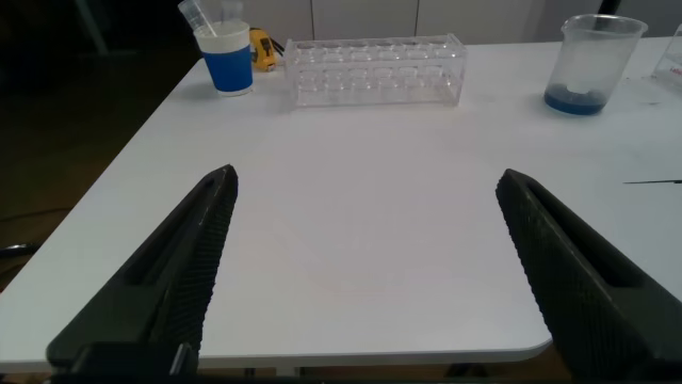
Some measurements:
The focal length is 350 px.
Point <174, 59>: less than 100 cm from camera? Answer yes or no. -> no
what is distance of point <100, 275> to the camera
Answer in centimeters. Just the number. -> 27.8
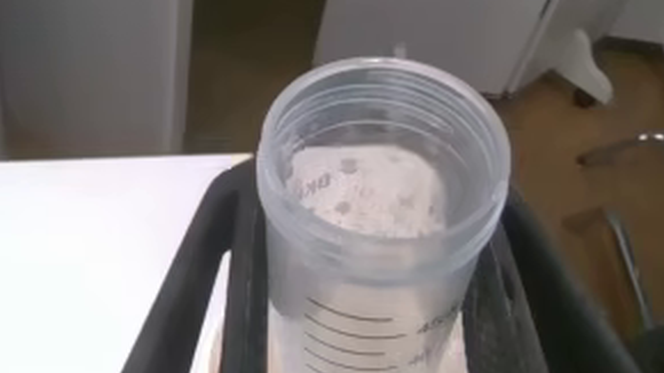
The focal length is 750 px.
Point <580, 44>: less than 200 cm from camera? Answer yes or no. -> yes
what is distance of point <113, 120> to the camera
Answer in centimeters. Just the number. -> 107.8
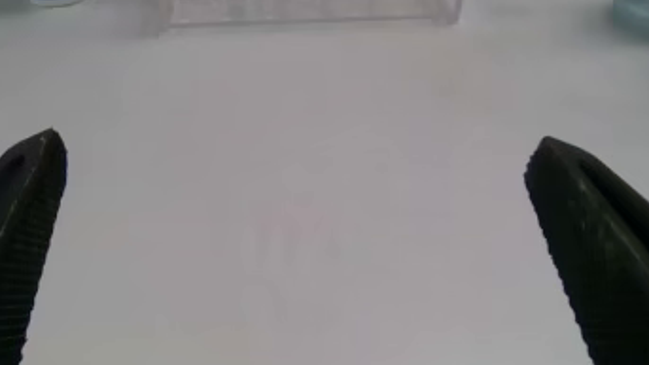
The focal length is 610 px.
Point <256, 40>: less than 30 cm from camera? Answer yes or no. -> no
what is distance of point <419, 330> to the camera
Answer in centimeters. Just the number. -> 27.3
